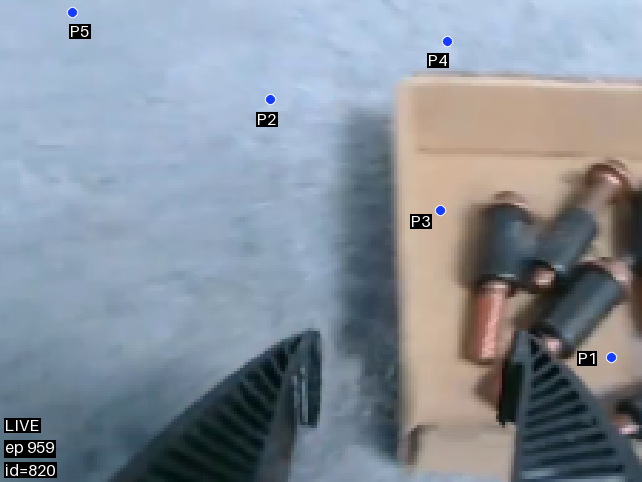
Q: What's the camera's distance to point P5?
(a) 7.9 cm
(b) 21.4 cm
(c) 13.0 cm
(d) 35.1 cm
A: d
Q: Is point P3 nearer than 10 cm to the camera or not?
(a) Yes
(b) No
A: b
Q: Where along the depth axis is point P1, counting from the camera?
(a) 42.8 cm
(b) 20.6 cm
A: b
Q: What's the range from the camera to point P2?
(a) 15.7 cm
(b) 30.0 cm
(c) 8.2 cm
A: b
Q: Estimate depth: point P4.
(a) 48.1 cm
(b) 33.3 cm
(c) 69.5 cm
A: b
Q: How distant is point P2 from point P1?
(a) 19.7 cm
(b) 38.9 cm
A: a
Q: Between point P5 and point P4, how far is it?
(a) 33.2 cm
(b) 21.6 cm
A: b
